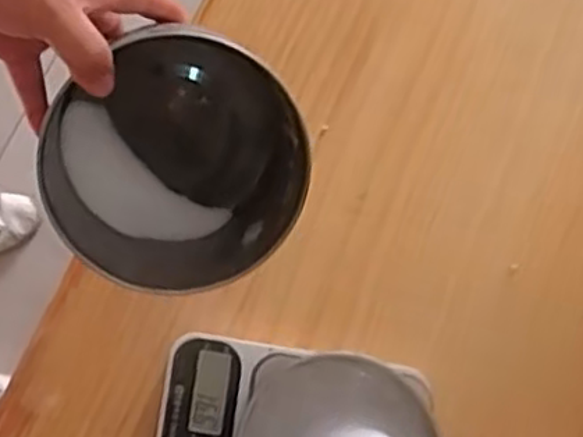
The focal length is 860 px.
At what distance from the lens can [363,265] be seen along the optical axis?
24.69 inches

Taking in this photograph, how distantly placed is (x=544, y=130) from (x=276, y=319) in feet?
0.78

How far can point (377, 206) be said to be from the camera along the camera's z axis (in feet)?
2.08

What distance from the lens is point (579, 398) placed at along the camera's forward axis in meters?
0.63

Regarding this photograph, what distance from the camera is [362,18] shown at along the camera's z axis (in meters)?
0.64

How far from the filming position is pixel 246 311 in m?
0.60

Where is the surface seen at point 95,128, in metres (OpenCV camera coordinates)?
(-0.115, -0.052, 0.482)

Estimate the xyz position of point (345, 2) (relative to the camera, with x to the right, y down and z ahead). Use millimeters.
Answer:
(37, -161, 635)

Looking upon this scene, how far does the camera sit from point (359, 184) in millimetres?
631

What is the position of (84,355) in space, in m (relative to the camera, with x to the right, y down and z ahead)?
(-0.146, 0.095, 0.589)

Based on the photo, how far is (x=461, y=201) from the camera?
0.64 metres

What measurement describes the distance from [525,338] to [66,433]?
323 mm

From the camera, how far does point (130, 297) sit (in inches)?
23.73

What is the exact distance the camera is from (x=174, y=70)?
18.76 inches
